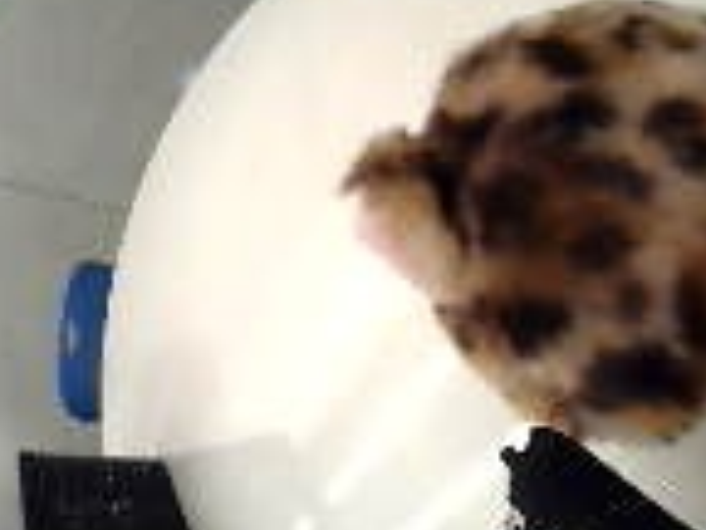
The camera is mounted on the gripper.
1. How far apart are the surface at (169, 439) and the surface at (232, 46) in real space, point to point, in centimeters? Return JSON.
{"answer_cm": 41.6}
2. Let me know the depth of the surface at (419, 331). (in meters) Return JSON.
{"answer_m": 0.126}
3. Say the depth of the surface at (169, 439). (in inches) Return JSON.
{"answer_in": 11.9}
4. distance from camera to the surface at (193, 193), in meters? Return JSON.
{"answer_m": 0.352}
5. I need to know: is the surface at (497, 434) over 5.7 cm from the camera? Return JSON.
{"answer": true}
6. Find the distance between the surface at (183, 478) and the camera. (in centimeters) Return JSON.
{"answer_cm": 26.8}
